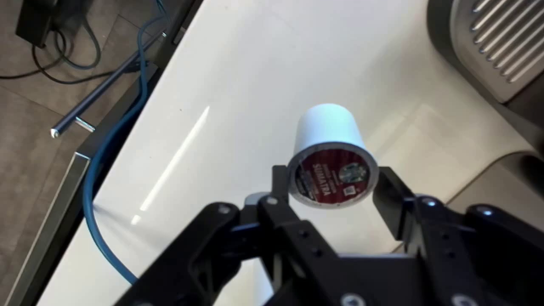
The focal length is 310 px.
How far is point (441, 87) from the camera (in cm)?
30.7
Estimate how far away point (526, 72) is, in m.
0.262
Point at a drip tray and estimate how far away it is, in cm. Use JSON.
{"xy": [501, 47], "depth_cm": 24.9}
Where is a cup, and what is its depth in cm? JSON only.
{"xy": [333, 157], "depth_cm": 15.6}
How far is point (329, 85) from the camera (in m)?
0.296
